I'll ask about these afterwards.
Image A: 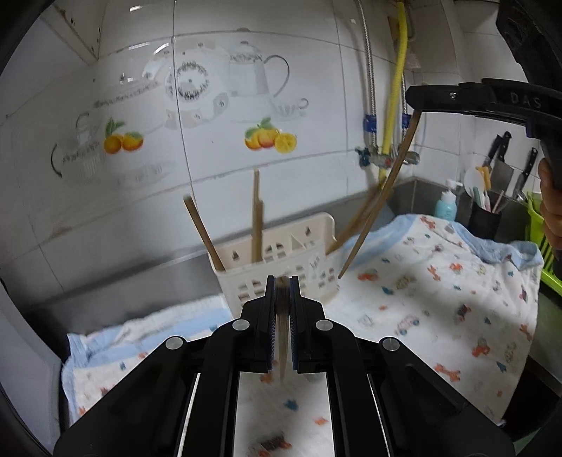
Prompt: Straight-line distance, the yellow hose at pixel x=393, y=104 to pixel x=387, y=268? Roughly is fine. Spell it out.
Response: Three hundred seventy-seven millimetres

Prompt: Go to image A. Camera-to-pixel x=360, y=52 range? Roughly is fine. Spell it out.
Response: Three hundred fifty-seven millimetres

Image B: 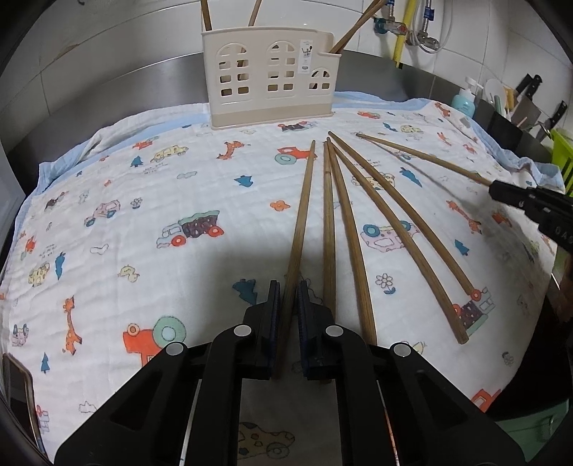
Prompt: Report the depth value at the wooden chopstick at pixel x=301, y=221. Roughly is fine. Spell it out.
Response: One hundred sixty-five millimetres

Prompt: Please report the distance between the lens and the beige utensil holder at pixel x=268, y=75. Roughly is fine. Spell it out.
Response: Two hundred thirty-three millimetres

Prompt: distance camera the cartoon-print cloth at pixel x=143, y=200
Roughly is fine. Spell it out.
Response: One hundred seventy-five millimetres

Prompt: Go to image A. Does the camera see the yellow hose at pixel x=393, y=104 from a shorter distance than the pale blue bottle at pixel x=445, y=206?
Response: Yes

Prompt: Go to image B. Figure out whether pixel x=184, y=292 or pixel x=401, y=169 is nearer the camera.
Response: Pixel x=184, y=292

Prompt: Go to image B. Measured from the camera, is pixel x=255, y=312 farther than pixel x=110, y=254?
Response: No

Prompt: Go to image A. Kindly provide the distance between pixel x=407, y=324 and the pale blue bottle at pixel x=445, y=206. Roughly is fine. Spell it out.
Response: Three hundred seventy-five millimetres

